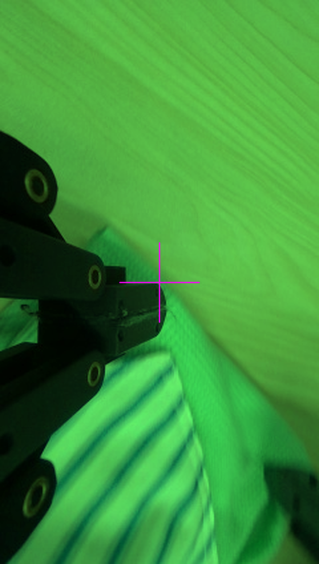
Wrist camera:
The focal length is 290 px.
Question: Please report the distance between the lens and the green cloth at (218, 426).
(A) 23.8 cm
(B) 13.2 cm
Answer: B

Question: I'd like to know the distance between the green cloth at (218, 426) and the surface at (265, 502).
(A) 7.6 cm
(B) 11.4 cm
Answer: A

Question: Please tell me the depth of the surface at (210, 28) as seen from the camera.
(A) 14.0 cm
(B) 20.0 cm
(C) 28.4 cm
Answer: A

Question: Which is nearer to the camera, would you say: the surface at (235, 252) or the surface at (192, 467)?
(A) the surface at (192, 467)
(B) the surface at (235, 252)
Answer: A

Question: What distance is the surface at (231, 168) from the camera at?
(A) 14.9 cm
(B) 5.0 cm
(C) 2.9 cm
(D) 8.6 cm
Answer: A

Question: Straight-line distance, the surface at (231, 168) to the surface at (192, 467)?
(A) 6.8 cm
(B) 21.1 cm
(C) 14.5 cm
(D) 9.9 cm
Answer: C

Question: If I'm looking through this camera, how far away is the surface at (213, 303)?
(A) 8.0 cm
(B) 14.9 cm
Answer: B

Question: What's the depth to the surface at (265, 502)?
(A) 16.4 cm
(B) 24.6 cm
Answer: A

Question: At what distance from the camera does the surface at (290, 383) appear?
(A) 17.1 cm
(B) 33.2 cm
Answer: A

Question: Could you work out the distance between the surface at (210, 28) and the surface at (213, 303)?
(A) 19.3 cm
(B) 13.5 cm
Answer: B

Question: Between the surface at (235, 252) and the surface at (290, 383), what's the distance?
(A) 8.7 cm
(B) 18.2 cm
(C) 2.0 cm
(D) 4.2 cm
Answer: A

